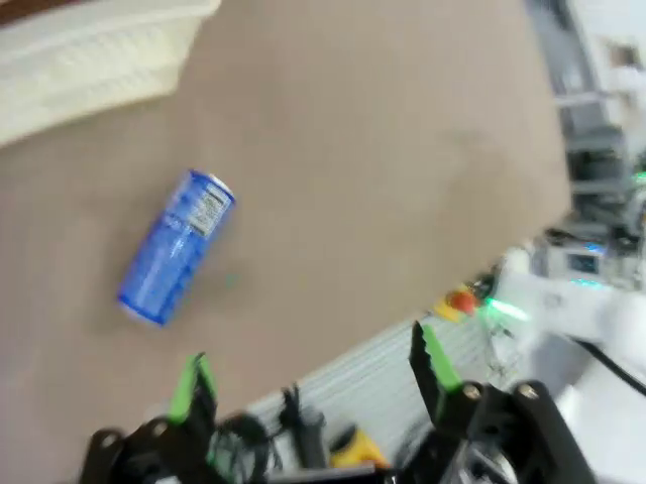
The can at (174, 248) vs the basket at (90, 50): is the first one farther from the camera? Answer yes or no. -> Yes.
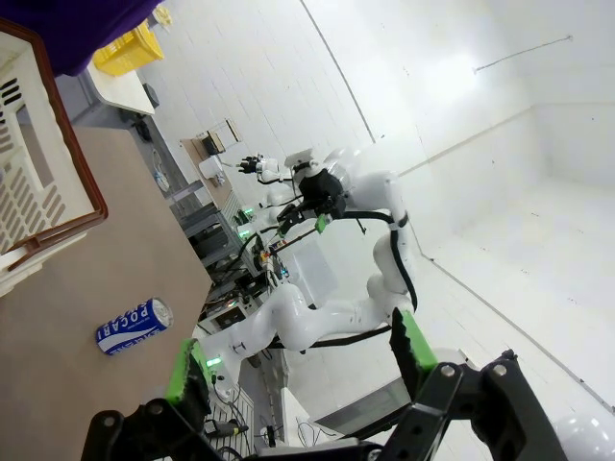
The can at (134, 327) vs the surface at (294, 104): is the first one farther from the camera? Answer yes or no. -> No.
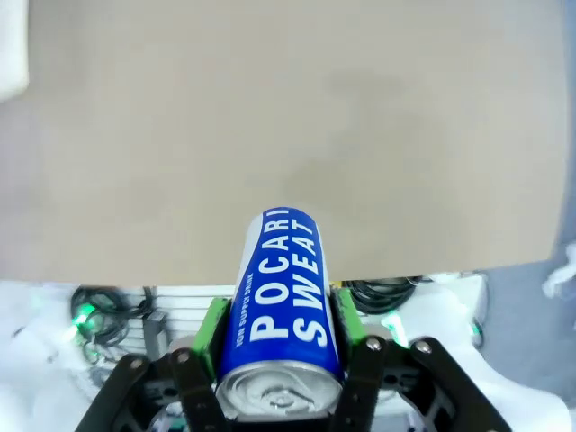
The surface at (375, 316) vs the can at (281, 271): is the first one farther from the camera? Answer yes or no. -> Yes.
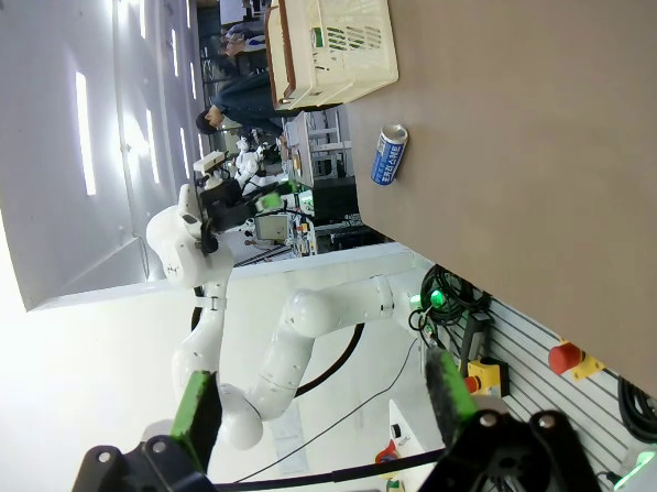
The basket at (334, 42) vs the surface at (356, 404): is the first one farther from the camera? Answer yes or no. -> No.
